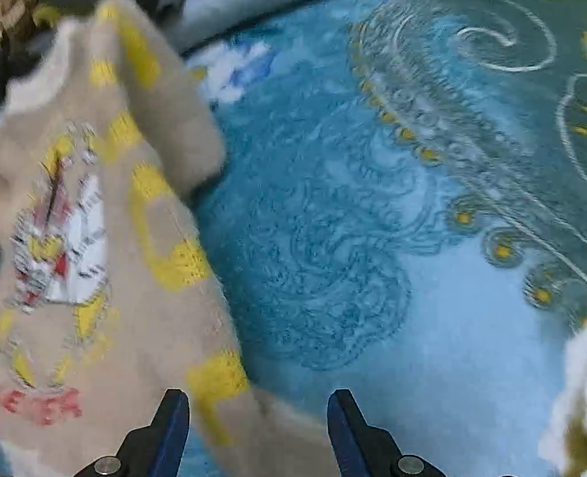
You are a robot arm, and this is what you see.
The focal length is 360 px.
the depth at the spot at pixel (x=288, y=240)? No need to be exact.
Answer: 19 centimeters
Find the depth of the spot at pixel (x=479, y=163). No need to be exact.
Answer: 15 centimeters
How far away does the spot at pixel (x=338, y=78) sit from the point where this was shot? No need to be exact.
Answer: 20 centimeters
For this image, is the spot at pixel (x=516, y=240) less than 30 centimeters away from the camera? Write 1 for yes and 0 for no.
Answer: 1
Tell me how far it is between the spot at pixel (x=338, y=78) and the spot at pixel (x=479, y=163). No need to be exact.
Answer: 10 centimeters
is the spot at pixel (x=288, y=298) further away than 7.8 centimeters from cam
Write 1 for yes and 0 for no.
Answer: 1
